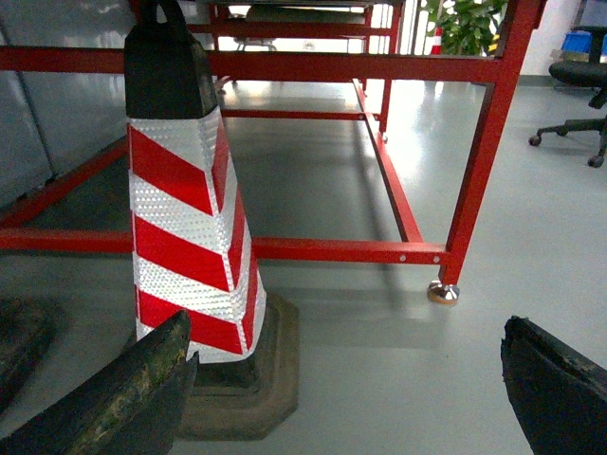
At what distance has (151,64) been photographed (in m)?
0.47

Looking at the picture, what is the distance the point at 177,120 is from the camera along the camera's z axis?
1.621 ft

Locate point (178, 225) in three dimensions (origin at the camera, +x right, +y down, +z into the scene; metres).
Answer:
(-0.190, -0.014, 0.546)

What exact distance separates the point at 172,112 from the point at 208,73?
71 mm

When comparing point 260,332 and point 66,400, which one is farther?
point 260,332

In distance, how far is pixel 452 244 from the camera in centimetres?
84.2

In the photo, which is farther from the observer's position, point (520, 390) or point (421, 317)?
point (421, 317)

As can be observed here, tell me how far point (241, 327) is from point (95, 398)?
0.60 meters

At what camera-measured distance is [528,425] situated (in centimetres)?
8.6

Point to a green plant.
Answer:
(464, 23)

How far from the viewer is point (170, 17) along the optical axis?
18.18 inches

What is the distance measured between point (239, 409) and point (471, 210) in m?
0.61

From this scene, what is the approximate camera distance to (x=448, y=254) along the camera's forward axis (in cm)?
84.5

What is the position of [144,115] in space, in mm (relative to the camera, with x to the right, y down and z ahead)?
(-216, -155, 492)

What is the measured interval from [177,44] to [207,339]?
1.522ft

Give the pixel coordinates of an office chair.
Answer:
[585, 72]

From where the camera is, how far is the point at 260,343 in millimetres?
746

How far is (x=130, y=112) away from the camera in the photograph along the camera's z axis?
492 millimetres

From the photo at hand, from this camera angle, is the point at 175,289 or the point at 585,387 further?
the point at 175,289
